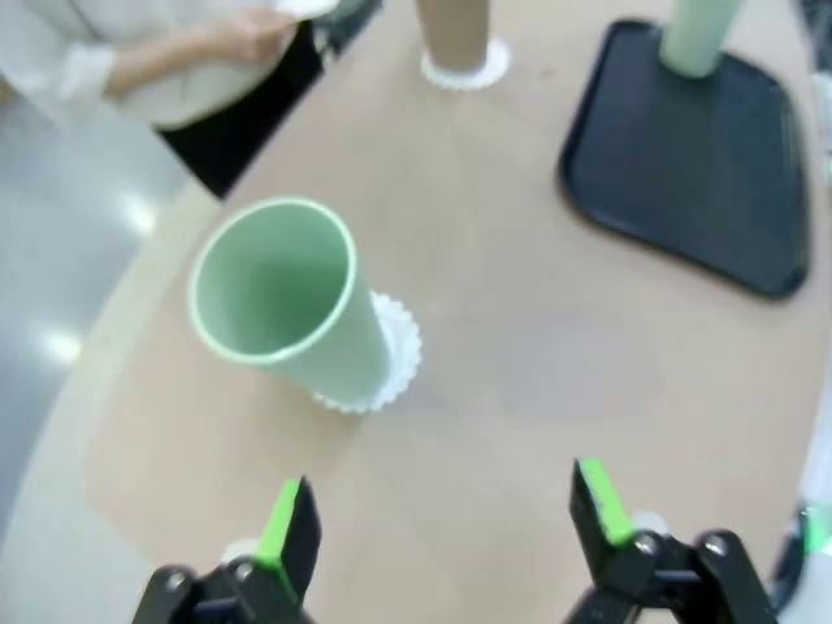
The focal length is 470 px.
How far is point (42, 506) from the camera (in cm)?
128.1
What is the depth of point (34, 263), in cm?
156.9
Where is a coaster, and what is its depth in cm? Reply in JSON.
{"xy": [403, 338], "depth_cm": 37.0}
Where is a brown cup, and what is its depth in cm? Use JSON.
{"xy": [455, 25], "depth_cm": 39.8}
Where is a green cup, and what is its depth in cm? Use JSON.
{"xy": [278, 295], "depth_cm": 29.5}
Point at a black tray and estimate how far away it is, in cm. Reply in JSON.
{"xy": [685, 165], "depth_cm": 39.4}
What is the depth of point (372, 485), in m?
0.34
